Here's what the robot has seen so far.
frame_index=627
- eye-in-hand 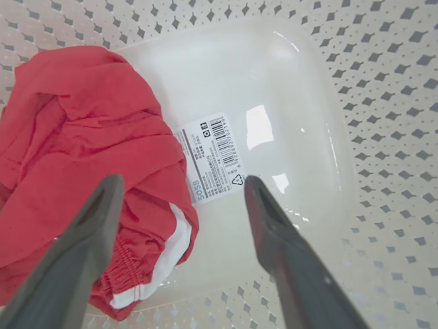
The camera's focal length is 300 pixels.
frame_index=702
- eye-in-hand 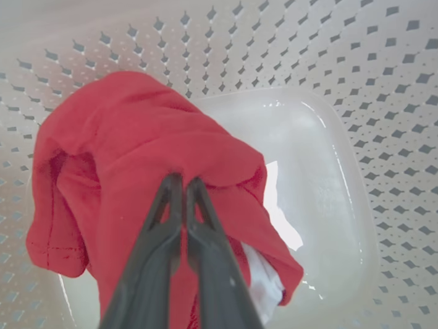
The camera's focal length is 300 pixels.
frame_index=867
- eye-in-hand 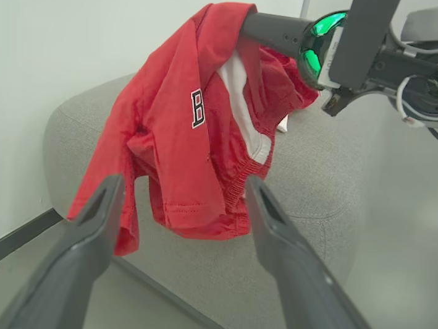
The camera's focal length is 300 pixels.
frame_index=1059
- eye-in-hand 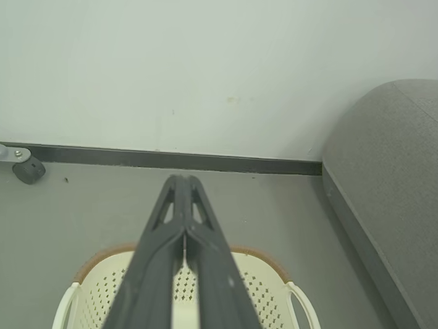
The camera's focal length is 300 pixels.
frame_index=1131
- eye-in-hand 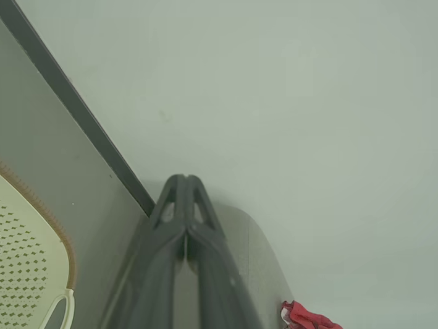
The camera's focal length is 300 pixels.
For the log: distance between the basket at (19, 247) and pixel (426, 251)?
993 millimetres

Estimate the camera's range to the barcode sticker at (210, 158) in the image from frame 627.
260 millimetres

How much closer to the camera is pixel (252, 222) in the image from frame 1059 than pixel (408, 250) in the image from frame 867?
113 millimetres

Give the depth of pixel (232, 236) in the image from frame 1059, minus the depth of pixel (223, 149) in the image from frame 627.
399 millimetres

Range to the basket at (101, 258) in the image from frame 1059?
388 millimetres

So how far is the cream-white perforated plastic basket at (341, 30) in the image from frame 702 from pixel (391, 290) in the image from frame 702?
173 millimetres

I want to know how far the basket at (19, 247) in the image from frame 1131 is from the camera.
412 millimetres

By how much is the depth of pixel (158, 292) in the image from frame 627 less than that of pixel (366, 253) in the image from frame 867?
572 millimetres

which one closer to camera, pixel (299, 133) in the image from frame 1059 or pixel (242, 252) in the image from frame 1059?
Pixel (242, 252) in the image from frame 1059

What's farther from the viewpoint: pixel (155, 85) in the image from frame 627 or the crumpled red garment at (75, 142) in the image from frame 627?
Pixel (155, 85) in the image from frame 627

